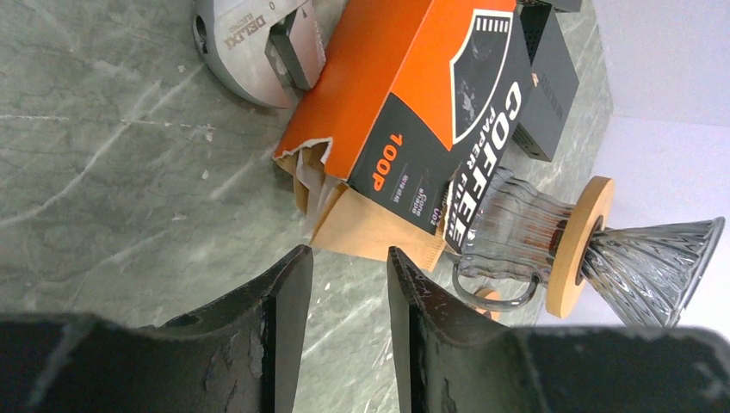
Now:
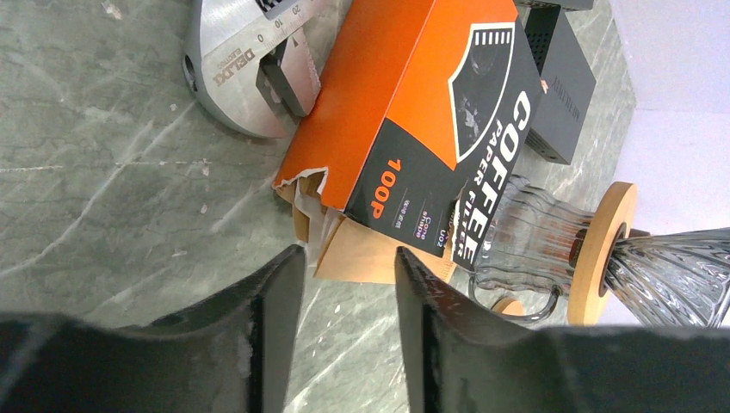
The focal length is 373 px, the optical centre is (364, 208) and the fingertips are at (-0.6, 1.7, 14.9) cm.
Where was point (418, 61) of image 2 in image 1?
[424, 40]
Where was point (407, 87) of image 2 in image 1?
[412, 64]
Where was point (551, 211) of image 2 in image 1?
[534, 202]
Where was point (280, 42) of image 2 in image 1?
[290, 12]
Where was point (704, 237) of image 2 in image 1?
[679, 230]
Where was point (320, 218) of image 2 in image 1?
[318, 190]
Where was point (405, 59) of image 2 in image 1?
[412, 37]
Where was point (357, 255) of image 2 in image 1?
[352, 228]
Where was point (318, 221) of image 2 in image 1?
[316, 193]
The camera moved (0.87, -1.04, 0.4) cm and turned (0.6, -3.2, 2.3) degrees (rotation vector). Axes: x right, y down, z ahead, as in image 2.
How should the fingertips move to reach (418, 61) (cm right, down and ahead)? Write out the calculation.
In image 1: (424, 40)
Lens distortion: small
Corrected for the turn = (424, 40) rotated by (-0.6, 3.2, -2.3) degrees = (438, 40)
Disparity in y = 40 − 61 = -21 px
Pixels from centre = 40 − 208 = -168 px
Depth = (focal length × move down − pixels from centre × move ahead) ÷ disparity = (373 × (-1.04) − (-168) × 0.4) ÷ (-21) = (-387.92 − (-67.2)) ÷ (-21) = -320.72 ÷ (-21) = 15.3 cm
Right of the camera = (x − centre x) × depth ÷ focal length = (418 − 364) × 15.3 ÷ 373 = 2.2 cm
Down from the camera = (y − centre y) × depth ÷ focal length = (61 − 208) × 15.3 ÷ 373 = -6.0 cm
Offset = (right, down, depth) − fingertips = (2.2, -6.0, 15.3) − (-0.6, 1.7, 14.9) = (2.8, -7.7, 0.4) cm
Would the fingertips close on that exact spot? no
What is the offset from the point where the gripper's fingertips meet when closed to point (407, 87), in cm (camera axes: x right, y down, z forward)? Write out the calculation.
In image 1: (412, 64)
Lens distortion: small
Corrected for the turn = (412, 64) rotated by (-0.6, 3.2, -2.3) degrees = (427, 65)
Disparity in y = 65 − 87 = -22 px
Pixels from centre = 65 − 208 = -143 px
Depth = (focal length × move down − pixels from centre × move ahead) ÷ disparity = (373 × (-1.04) − (-143) × 0.4) ÷ (-22) = (-387.92 − (-57.2)) ÷ (-22) = -330.72 ÷ (-22) = 15.0 cm
Right of the camera = (x − centre x) × depth ÷ focal length = (407 − 364) × 15.0 ÷ 373 = 1.7 cm
Down from the camera = (y − centre y) × depth ÷ focal length = (87 − 208) × 15.0 ÷ 373 = -4.9 cm
Offset = (right, down, depth) − fingertips = (1.7, -4.9, 15.0) − (-0.6, 1.7, 14.9) = (2.3, -6.6, 0.1) cm
Would the fingertips close on that exact spot? no
